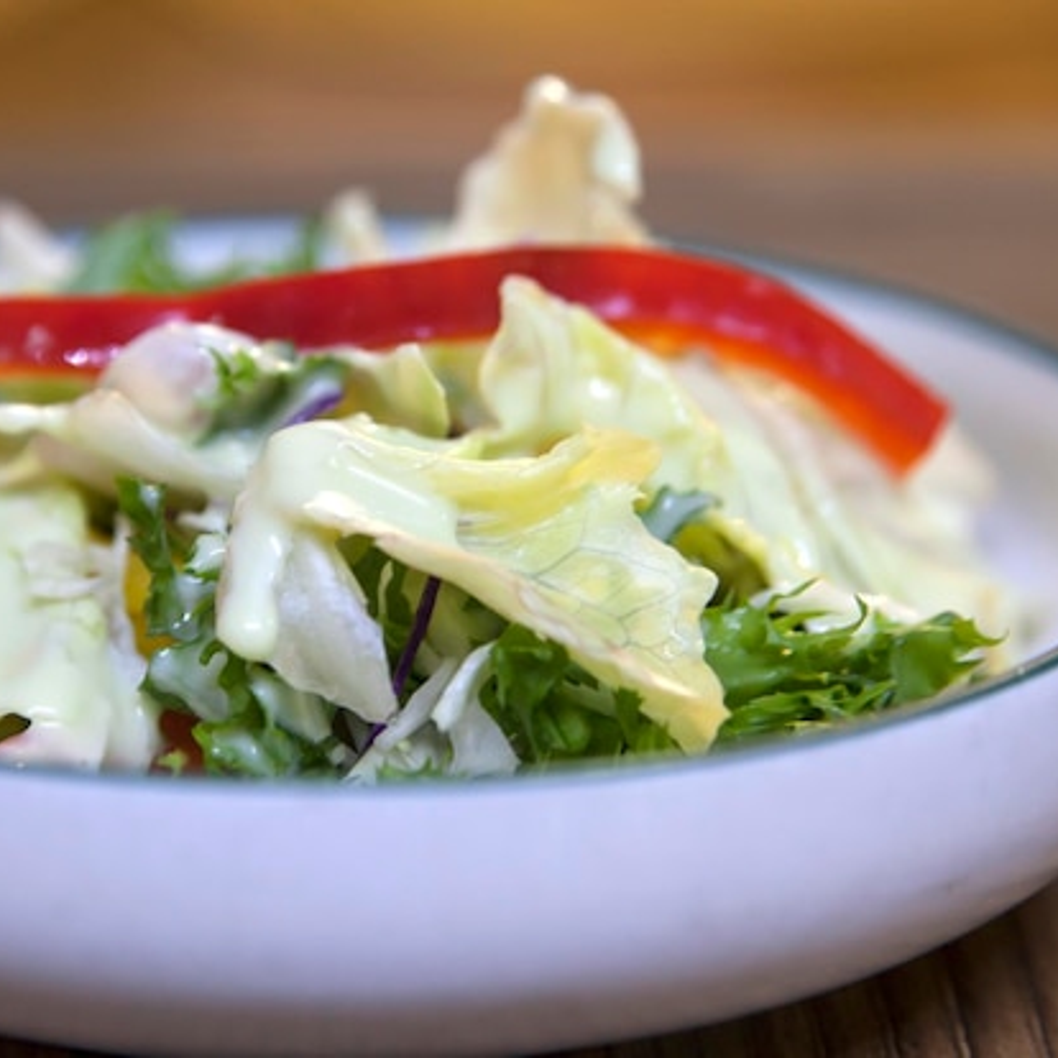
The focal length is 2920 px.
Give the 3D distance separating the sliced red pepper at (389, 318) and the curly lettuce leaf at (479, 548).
Best guess: 4 centimeters.

